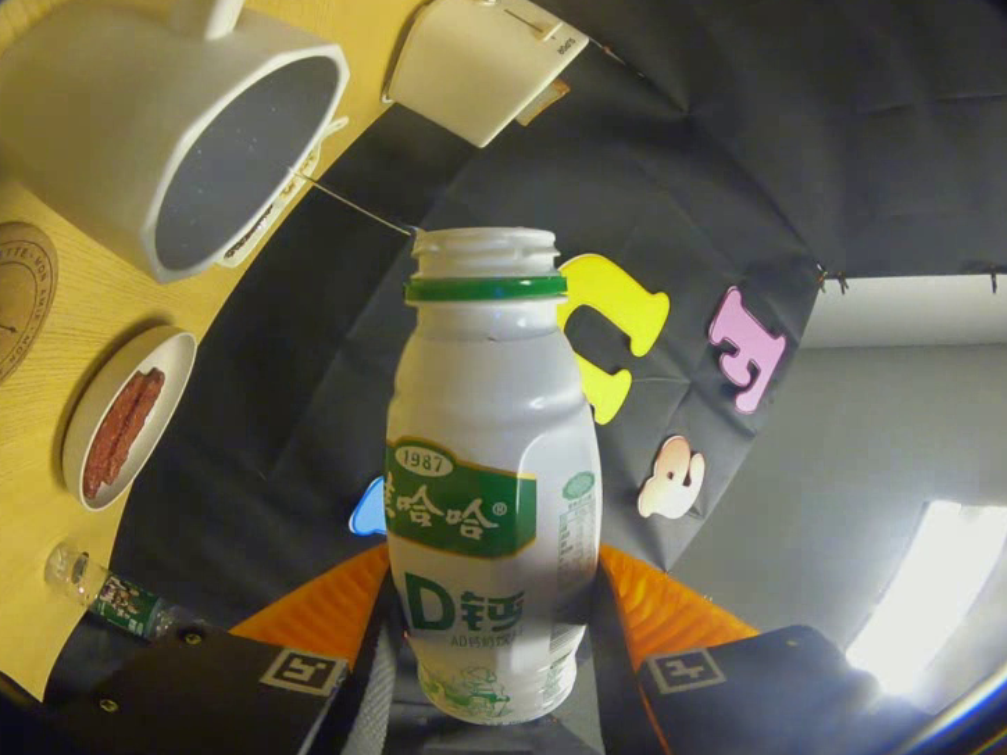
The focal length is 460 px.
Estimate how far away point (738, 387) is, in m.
1.27
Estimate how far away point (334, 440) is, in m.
0.77
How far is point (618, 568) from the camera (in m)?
0.12
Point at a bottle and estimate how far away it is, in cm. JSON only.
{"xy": [493, 457], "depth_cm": 9.1}
